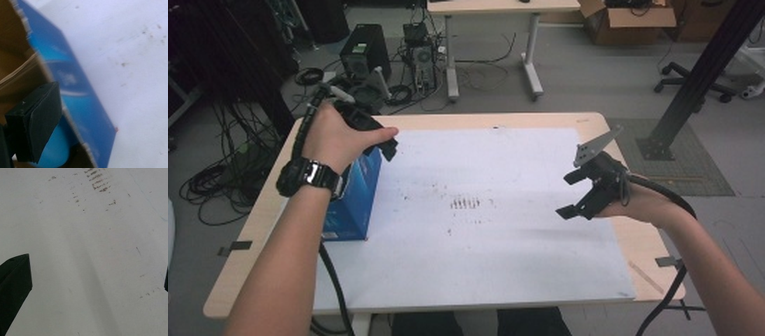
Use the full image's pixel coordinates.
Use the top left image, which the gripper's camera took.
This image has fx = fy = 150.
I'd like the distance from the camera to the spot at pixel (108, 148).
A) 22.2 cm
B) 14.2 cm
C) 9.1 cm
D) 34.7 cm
A
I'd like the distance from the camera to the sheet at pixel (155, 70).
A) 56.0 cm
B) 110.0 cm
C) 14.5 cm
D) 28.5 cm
D
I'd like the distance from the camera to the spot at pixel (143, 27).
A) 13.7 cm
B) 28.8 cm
B
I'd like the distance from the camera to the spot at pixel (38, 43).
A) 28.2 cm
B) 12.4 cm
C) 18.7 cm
C
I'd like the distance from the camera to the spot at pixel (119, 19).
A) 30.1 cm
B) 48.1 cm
A
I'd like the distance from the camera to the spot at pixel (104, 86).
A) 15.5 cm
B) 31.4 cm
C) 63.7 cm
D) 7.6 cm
B
